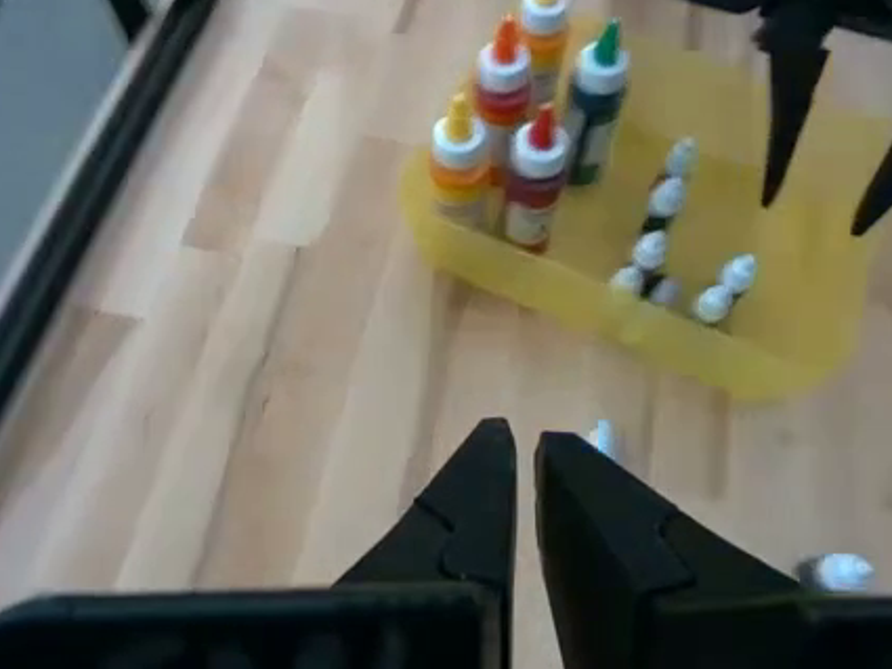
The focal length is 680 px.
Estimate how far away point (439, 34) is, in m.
0.515
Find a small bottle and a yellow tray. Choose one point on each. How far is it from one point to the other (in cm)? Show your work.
Small bottle: at (597, 93), depth ≈ 38.8 cm
Yellow tray: at (750, 349), depth ≈ 34.3 cm
Gap across the image ≈ 16.1 cm
Depth gap = 38.8 − 34.3 = 4.5 cm
Distance = √(gap across the image² + depth gap²) = √(16.1² + 4.5²) = 16.7 cm
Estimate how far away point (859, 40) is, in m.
0.526
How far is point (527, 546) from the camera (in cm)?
9.6
